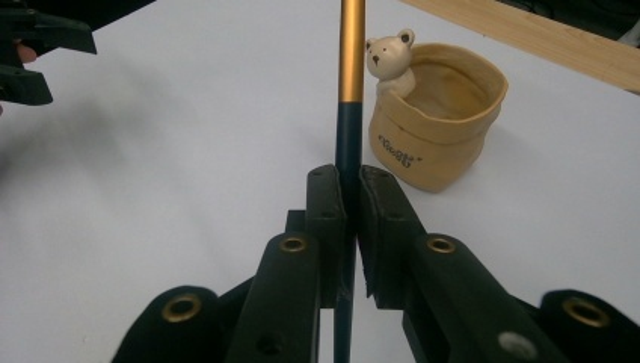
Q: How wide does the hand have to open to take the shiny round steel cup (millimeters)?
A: I don't see a shiny round steel cup.
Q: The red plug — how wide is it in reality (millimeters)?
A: I'd need a view that shows the red plug, and this one doesn't.
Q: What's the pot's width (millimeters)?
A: roughly 74 mm
